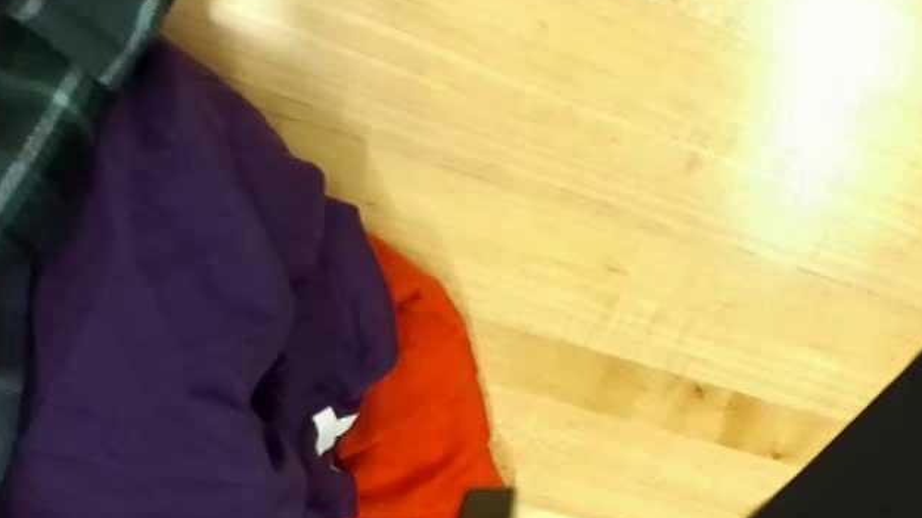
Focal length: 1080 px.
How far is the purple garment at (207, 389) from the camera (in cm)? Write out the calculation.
Actual size ≈ 9.3 cm
Edges: (33, 343), (335, 423)
Size in the image = √((335 − 33)² + (423 − 343)²) = 312 px
Depth = focal length × actual size ÷ size in the image = 1080 × 9.3 ÷ 312 = 32.2 cm
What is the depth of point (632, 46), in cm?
37.6
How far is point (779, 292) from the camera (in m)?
0.430
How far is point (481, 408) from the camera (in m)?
0.430
